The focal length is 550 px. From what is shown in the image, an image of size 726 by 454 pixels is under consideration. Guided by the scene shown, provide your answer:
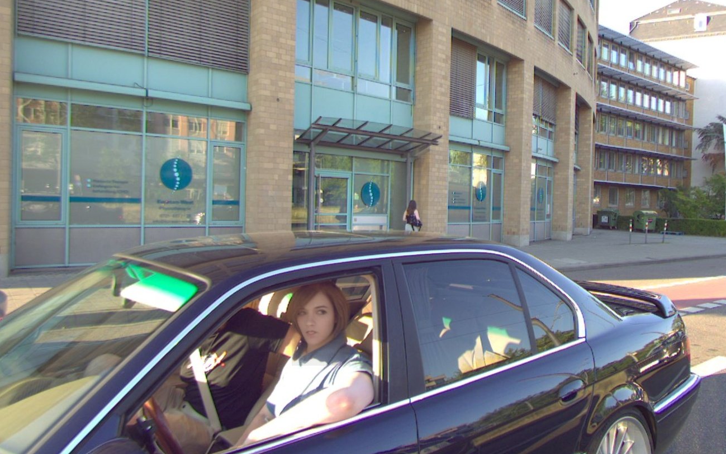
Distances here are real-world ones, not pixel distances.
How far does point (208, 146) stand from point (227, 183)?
908 mm

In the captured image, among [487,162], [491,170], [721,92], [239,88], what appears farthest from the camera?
[721,92]

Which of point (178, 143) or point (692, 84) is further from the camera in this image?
point (692, 84)

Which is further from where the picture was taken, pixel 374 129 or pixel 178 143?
pixel 374 129

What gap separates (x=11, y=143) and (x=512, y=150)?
15.5 m

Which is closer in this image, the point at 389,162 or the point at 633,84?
the point at 389,162

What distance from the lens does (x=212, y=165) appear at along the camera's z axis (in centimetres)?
1319

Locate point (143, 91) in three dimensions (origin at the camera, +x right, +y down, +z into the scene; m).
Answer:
(-4.57, -2.74, 12.05)

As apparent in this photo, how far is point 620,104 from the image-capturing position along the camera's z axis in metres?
44.9

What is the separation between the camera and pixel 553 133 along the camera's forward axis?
24889mm

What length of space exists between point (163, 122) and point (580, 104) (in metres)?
22.6

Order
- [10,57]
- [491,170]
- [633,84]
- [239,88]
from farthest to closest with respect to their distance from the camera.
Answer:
[633,84] > [491,170] > [239,88] > [10,57]

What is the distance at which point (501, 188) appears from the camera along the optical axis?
814 inches

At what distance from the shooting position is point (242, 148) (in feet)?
44.7

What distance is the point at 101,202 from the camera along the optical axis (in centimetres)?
1210

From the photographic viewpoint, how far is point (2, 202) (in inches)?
417

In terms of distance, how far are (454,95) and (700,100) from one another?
53331 mm

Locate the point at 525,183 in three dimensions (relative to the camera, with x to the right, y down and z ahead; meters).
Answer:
(6.12, -1.58, 20.40)

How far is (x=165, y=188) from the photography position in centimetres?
1272

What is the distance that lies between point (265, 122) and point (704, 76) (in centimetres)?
6121

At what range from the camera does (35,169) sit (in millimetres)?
11523

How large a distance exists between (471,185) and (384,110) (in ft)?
15.5

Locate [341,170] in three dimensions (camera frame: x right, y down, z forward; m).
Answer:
(-0.57, -1.48, 15.26)
